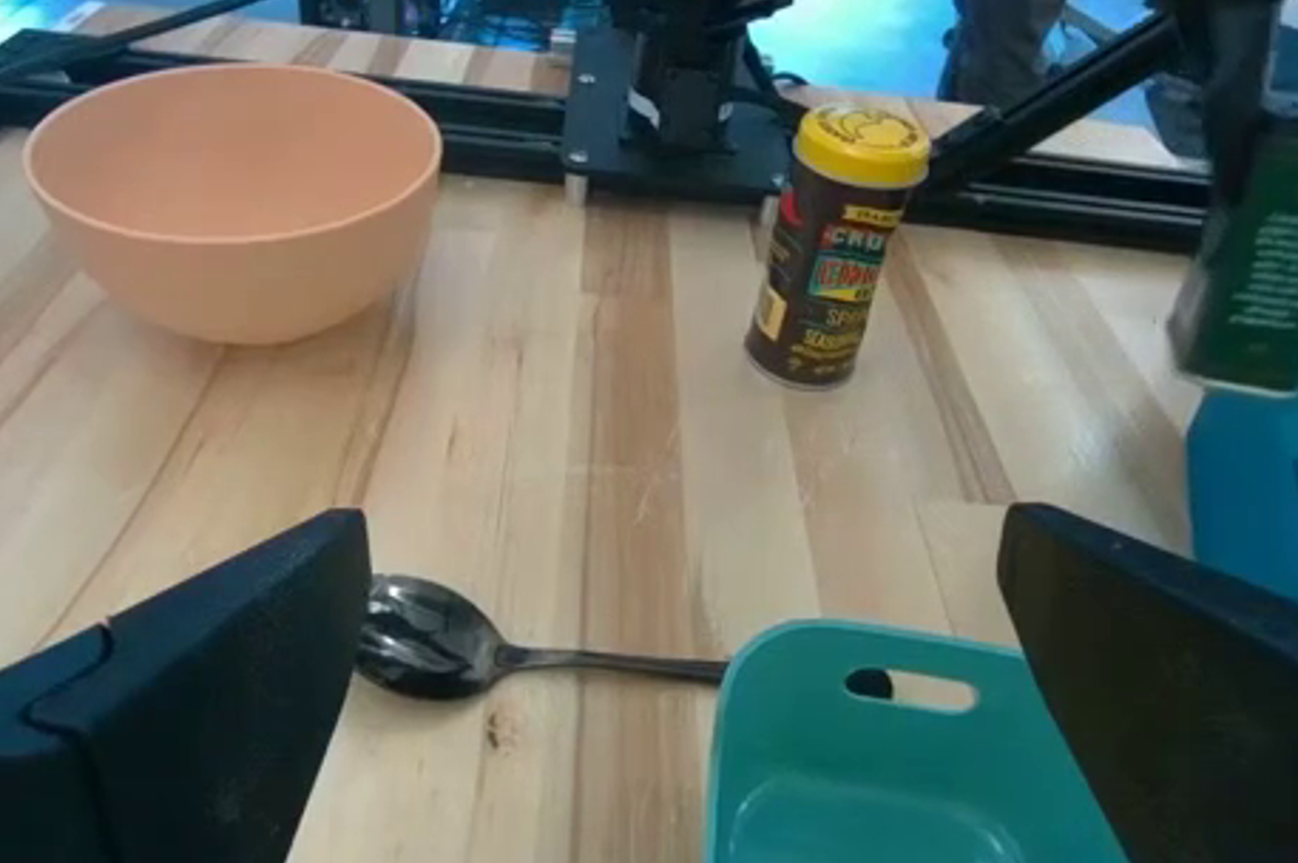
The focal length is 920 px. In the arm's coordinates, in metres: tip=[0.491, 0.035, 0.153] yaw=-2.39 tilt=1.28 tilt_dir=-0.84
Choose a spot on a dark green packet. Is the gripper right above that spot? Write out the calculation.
Dark green packet: pixel (1271, 245)
Going straight down, the gripper lands: below the picture
Gap right in the picture: about 0.181 m
Gap up in the picture: about 0.162 m
Picture right, in the arm's axes = (cos(yaw), sin(yaw)) = (cos(-2.39), sin(-2.39)) = (-0.731, -0.683)
Picture up, in the arm's axes = (-sin(yaw), cos(yaw)) = (0.683, -0.731)
Move = gap right * picture right + gap up * picture up = 0.181 * (-0.731, -0.683) + 0.162 * (0.683, -0.731) = (-0.022, -0.242) m
Target = tip + move = (0.491, 0.035) + (-0.022, -0.242) = (0.469, -0.207) m
Distance to move = sqrt((-0.022)^2 + (-0.242)^2) = 0.243 m
Lined up (within 0.02 m)? 0.243 >= 0.02, so no
